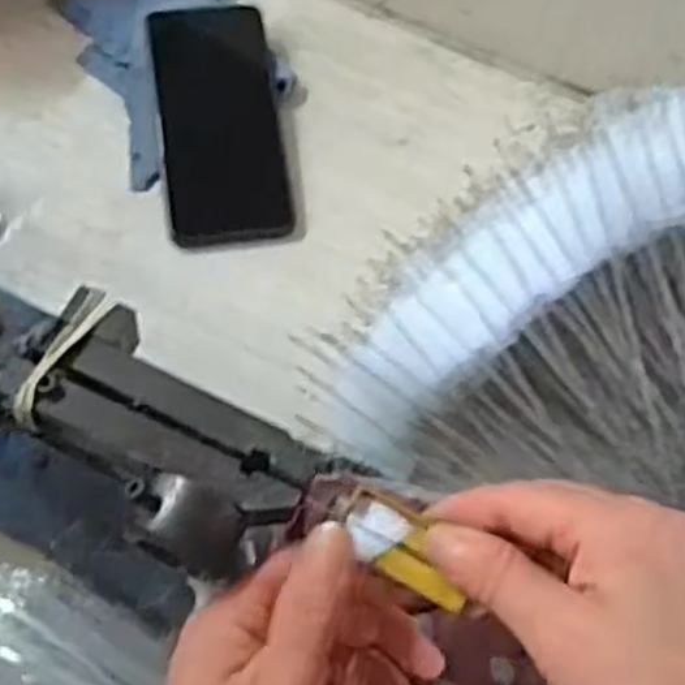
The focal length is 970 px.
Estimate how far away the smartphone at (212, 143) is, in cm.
59.0
